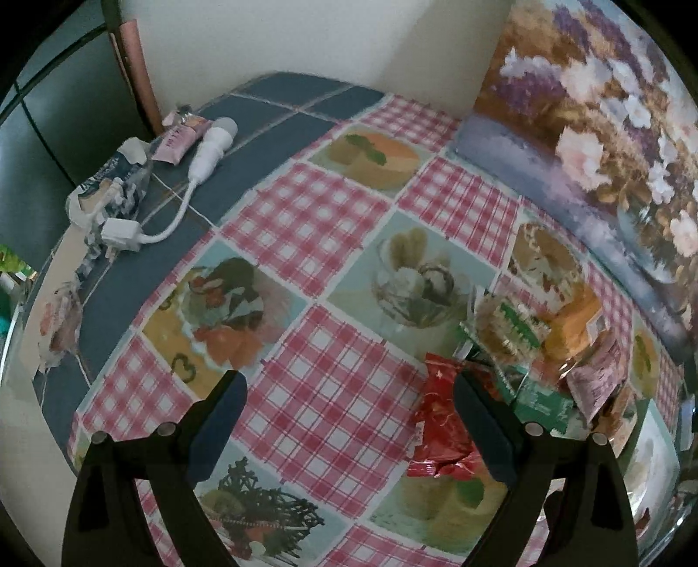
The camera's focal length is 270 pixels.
Depth estimate for the pink tube near (179, 135), please. Roughly is fine.
Roughly 0.26 meters.
Straight-line distance, the red packet near (440, 418) to the pink tube near (179, 135)? Roughly is fine.
Roughly 0.43 meters.
What's the distance to the red packet near (440, 418) from the camera position? Roughly is fine.
Roughly 0.14 meters.
Given the spot at pixel (365, 156) and the spot at pixel (250, 274), return the one closer to the camera.
The spot at pixel (250, 274).
